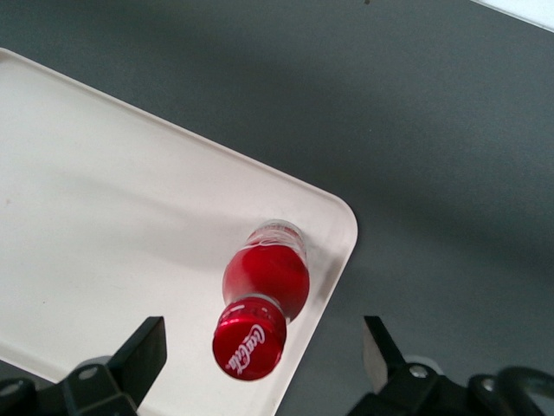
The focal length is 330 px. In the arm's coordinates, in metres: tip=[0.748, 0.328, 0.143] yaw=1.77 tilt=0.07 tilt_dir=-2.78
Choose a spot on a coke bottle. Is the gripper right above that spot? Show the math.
Coke bottle: pixel (264, 299)
Where the gripper would land: (260, 323)
Error right in the picture ≈ 0.003 m
Error up in the picture ≈ 0.017 m
Picture right, in the arm's axes = (cos(yaw), sin(yaw)) = (cos(1.77), sin(1.77)) = (-0.198, 0.980)
Picture up, in the arm's axes = (-sin(yaw), cos(yaw)) = (-0.980, -0.198)
Move = error right × picture right + error up × picture up = 0.003 × (-0.198, 0.980) + 0.017 × (-0.980, -0.198) = (-0.017, 0.000) m
Target = tip + move = (0.748, 0.328) + (-0.017, 0.000) = (0.731, 0.328) m
Distance to move = √((-0.017)² + 0.000²) = 0.017 m
Lined up (within 0.02 m)? 0.017 < 0.02, so yes
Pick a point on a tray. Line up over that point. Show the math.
Tray: pixel (130, 225)
Where the gripper would land: (260, 323)
Error right in the picture ≈ -0.132 m
Error up in the picture ≈ 0.030 m
Picture right, in the arm's axes = (cos(yaw), sin(yaw)) = (cos(1.77), sin(1.77)) = (-0.198, 0.980)
Picture up, in the arm's axes = (-sin(yaw), cos(yaw)) = (-0.980, -0.198)
Move = error right × picture right + error up × picture up = -0.132 × (-0.198, 0.980) + 0.030 × (-0.980, -0.198) = (-0.003, -0.135) m
Target = tip + move = (0.748, 0.328) + (-0.003, -0.135) = (0.745, 0.193) m
Distance to move = √((-0.003)² + (-0.135)²) = 0.135 m
Lined up to begin with (within 0.02 m)? 0.135 ≥ 0.02, so no
